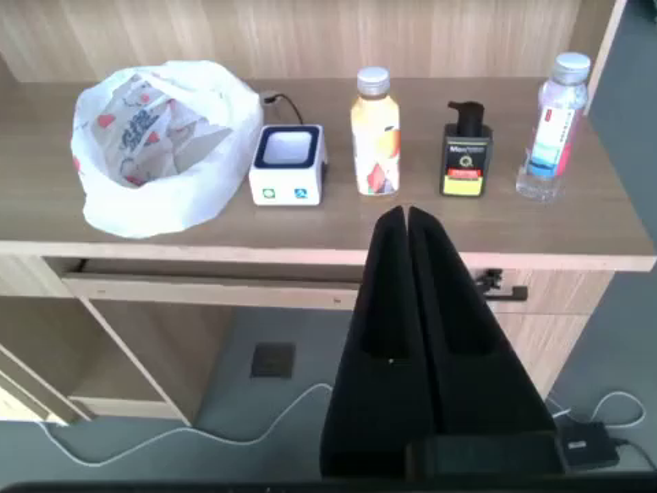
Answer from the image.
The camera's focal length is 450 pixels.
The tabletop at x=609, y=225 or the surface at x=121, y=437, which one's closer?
the tabletop at x=609, y=225

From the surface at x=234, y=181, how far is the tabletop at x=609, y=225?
528 millimeters

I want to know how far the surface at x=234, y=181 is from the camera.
662 millimeters

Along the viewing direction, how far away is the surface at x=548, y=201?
600 millimeters

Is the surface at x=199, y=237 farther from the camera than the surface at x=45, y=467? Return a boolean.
false

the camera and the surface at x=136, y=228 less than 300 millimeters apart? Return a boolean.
false

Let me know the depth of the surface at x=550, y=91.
496 millimeters

